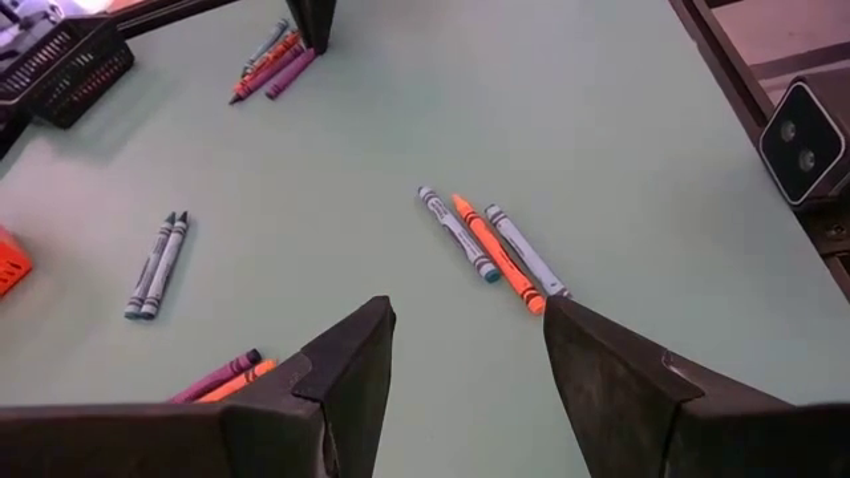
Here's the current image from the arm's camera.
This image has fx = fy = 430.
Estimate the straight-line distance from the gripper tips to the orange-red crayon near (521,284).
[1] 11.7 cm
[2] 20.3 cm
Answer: 1
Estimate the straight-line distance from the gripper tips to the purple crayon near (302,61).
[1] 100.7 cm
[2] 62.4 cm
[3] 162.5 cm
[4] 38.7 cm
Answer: 4
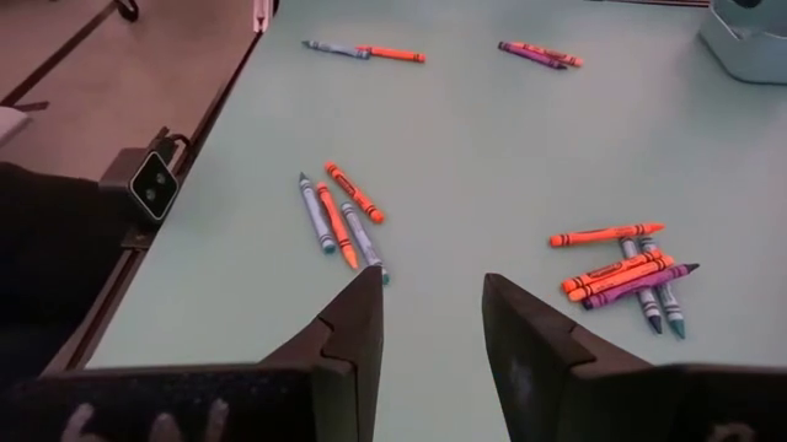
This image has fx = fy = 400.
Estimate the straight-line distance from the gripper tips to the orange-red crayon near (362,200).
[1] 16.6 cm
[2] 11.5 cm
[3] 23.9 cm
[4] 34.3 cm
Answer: 3
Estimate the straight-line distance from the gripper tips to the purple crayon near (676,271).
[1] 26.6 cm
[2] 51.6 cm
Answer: 1
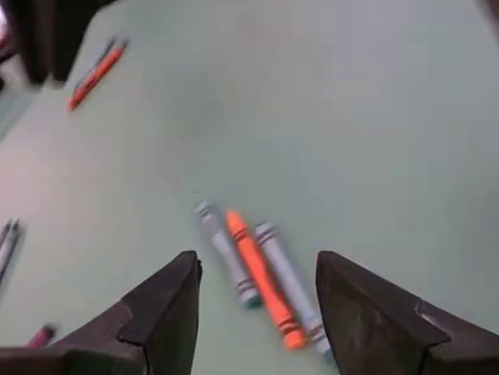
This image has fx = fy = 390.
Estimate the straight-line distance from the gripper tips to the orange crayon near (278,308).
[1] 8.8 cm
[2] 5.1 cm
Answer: 1
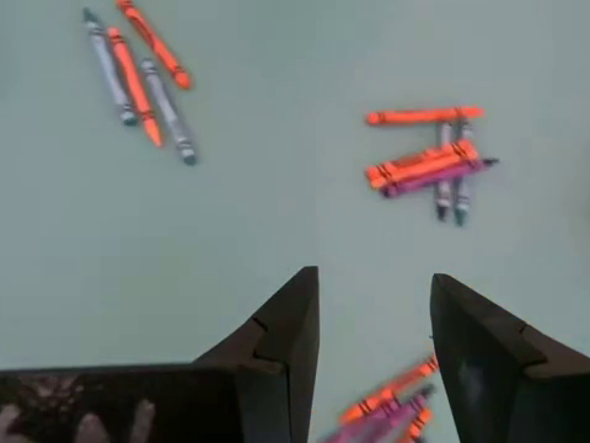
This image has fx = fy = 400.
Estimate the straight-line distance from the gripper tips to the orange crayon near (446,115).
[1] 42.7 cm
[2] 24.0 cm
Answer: 2
